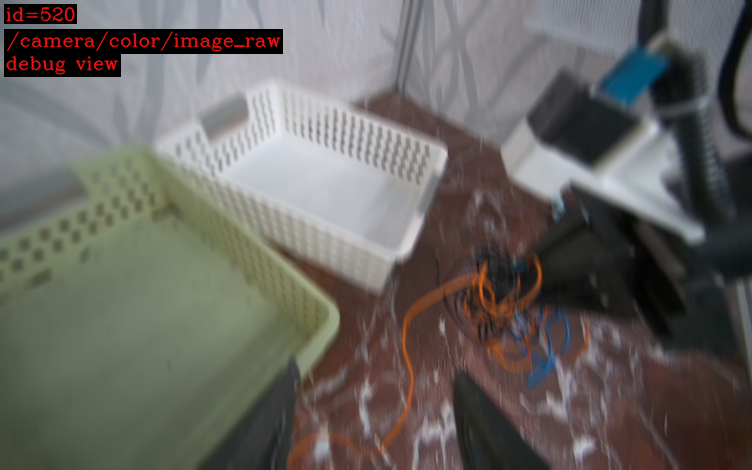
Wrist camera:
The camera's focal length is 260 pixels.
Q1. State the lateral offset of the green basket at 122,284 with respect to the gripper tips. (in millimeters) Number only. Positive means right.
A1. -257

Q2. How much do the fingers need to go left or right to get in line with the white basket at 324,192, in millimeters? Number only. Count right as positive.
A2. -70

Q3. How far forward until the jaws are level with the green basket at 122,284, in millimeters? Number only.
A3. 162

